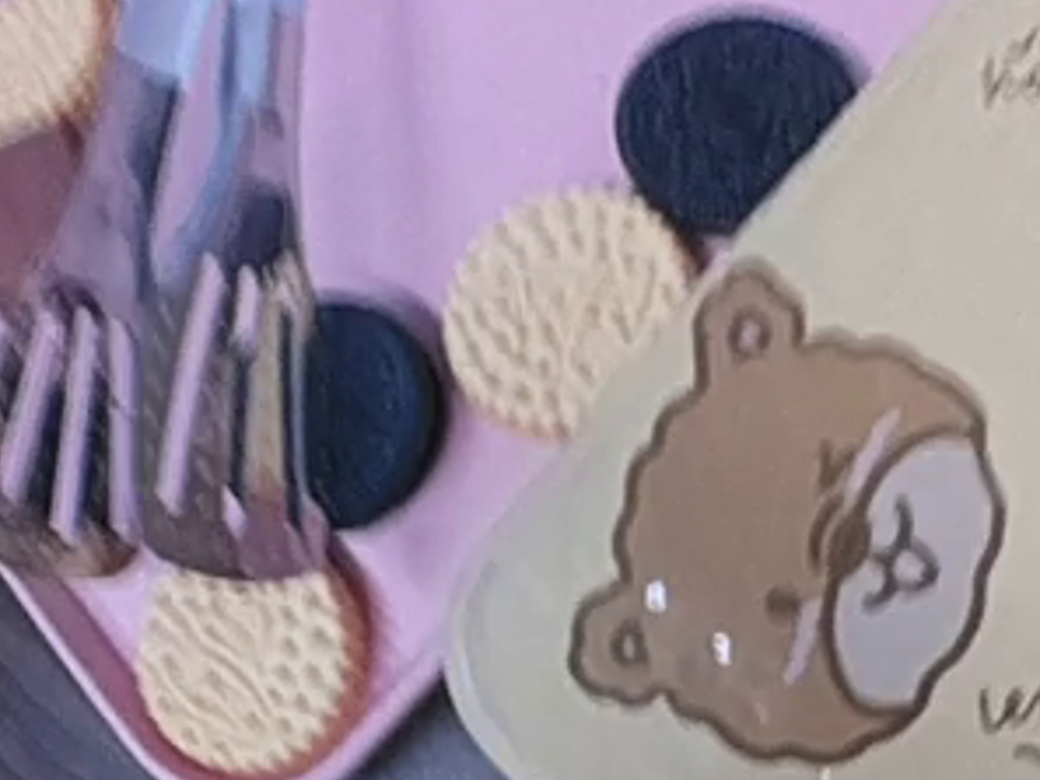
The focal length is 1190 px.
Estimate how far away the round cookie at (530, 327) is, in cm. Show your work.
True size ≈ 4.6 cm
Opposite edges: (470, 396), (639, 204)
Size in the image = √((639 − 470)² + (396 − 204)²) = 256 px
Distance = focal length × true size ÷ size in the image = 1190 × 4.6 ÷ 256 = 21.4 cm
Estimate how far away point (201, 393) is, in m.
0.188
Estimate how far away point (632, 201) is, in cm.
21.3
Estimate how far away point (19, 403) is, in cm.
20.3
